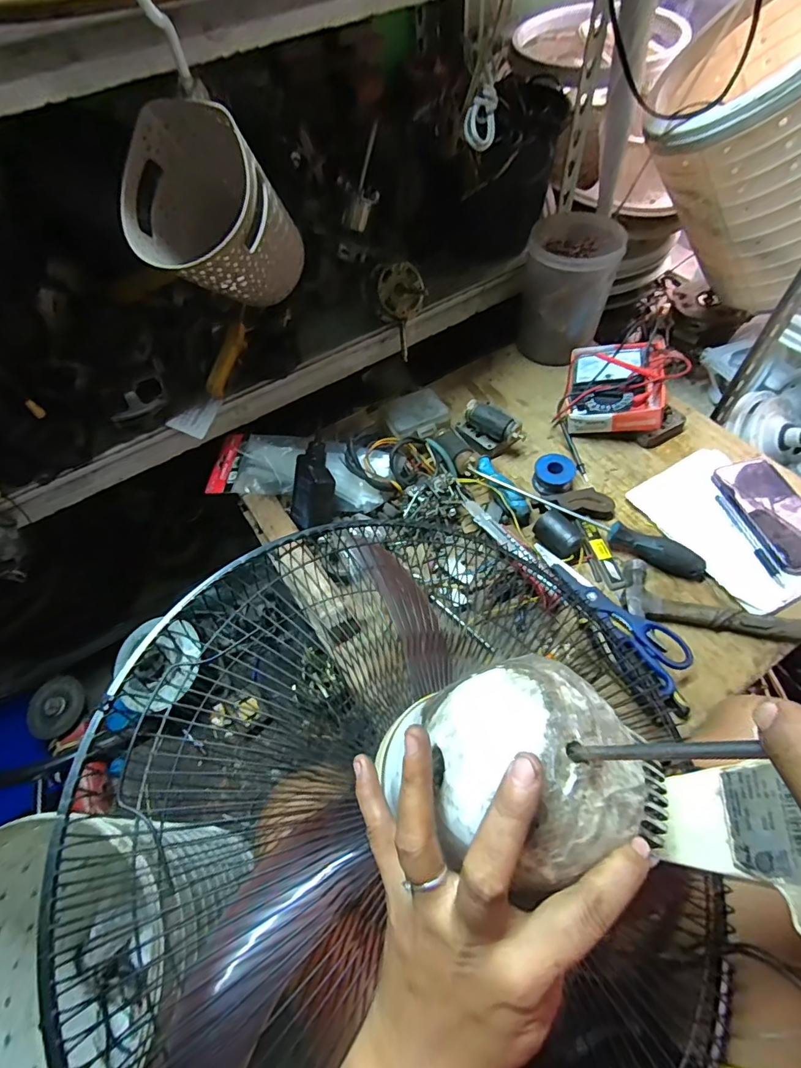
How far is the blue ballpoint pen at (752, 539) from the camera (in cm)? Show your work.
Edges: (717, 493), (781, 581)
Real size across the view ≈ 13.6 cm
Size in pixels = sqrt((781 - 717)^2 + (581 - 493)^2) = 109 px
Focal length ≈ 480 px
Depth = focal length * real size / size in pixels = 480 * 13.6 / 109 = 59.9 cm
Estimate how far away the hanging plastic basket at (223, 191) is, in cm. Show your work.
Edges: (145, 104), (264, 308)
Real size across the view ≈ 22.0 cm
Size in pixels = sqrt((264 - 145)^2 + (308 - 104)^2) = 236 px
Depth = focal length * real size / size in pixels = 480 * 22.0 / 236 = 44.7 cm
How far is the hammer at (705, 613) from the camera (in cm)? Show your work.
Edges: (622, 576), (800, 642)
Real size across the view ≈ 22.1 cm
Size in pixels = sqrt((800 - 622)^2 + (642 - 576)^2) = 190 px
Depth = focal length * real size / size in pixels = 480 * 22.1 / 190 = 55.8 cm
